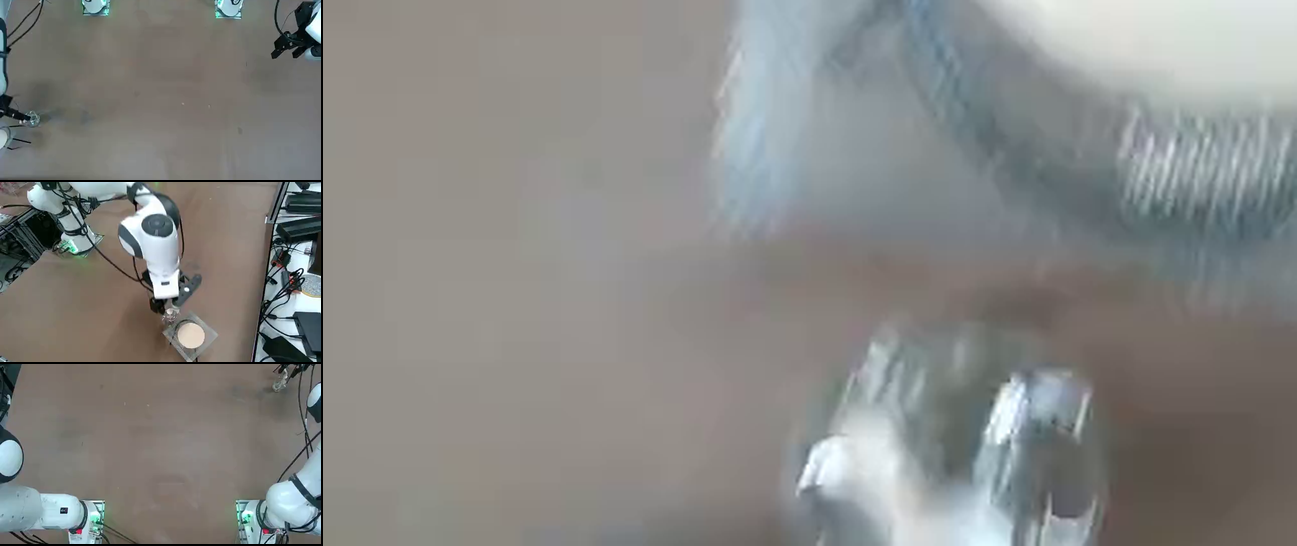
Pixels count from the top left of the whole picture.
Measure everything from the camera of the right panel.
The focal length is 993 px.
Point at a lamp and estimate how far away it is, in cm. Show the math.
Position in the image: (950, 475)
Endpoints: (794, 486), (1106, 486)
Size in the image = 1106 - 794 = 312 px
Actual size: about 8.8 cm
Distance = focal length * actual size / size in the image = 993 * 8.8 / 312 = 28.0 cm
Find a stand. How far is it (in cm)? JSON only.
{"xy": [1195, 72], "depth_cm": 13.5}
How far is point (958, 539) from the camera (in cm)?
28.4
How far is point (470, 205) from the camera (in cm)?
27.3
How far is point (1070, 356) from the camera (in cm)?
27.2
